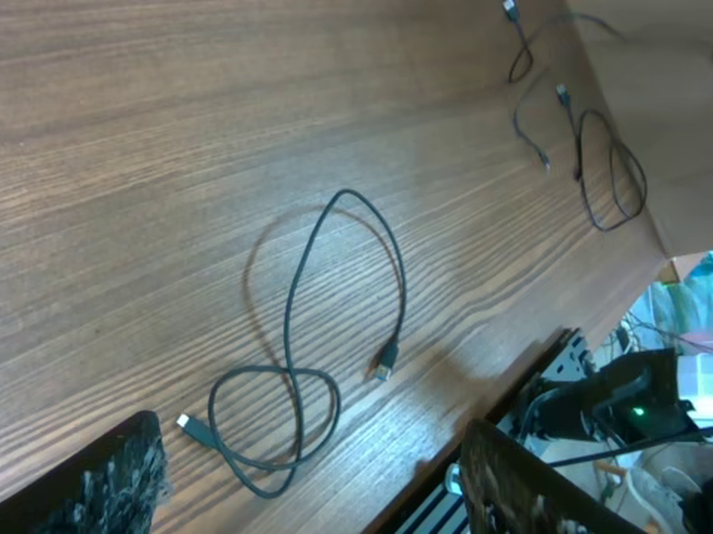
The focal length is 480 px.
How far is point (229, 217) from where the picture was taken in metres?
0.40

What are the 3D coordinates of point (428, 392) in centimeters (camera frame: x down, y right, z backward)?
(12.8, 7.2, -49.7)

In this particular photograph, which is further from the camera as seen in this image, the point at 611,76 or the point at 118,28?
the point at 611,76

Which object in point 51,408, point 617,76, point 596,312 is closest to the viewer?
point 51,408

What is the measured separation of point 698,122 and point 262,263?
79.6 cm

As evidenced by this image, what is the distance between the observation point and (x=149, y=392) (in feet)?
1.08

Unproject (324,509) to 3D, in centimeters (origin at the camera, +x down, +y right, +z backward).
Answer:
(20.3, -2.7, -40.0)

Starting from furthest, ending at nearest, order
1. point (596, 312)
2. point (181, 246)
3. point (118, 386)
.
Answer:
point (596, 312), point (181, 246), point (118, 386)

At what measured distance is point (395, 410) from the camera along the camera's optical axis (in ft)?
1.53

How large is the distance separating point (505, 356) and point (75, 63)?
52.5cm

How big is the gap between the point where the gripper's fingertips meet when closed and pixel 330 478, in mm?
346

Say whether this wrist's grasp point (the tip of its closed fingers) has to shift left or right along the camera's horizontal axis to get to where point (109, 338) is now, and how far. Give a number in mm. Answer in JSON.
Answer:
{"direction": "left", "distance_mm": 163}

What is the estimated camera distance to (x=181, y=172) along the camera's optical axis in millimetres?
377

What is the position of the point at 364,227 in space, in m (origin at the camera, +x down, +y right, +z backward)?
(-0.039, 0.007, -0.485)

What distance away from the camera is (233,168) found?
16.00 inches

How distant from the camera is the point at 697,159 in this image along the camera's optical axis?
0.84m

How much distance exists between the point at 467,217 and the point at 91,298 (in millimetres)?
423

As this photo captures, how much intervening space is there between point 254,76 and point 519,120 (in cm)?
42.1

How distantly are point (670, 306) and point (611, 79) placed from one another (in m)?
1.96

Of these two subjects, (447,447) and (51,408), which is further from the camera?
(447,447)

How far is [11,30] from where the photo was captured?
31.7 centimetres

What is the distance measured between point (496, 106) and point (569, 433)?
428mm

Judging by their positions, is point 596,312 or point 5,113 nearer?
point 5,113

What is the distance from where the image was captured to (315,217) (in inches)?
17.73

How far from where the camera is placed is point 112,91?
353mm

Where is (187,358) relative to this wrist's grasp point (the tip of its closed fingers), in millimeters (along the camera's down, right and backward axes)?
(34, -118, -257)

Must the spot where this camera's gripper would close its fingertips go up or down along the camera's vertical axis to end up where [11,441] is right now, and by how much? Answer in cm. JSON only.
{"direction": "down", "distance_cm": 7.3}
